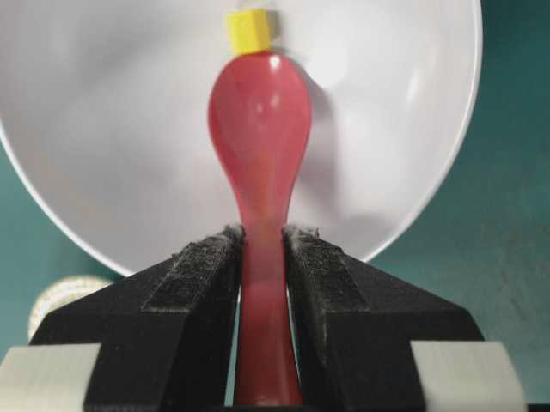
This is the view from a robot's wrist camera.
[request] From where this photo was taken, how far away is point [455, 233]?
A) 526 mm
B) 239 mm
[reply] B
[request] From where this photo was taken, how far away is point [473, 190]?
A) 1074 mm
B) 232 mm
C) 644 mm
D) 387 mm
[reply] B
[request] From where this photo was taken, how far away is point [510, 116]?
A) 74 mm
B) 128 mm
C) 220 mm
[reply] C
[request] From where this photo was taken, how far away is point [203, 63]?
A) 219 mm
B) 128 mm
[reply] A
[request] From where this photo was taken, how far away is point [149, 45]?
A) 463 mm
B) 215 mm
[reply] B
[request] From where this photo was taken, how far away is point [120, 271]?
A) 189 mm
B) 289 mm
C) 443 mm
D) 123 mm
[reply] A
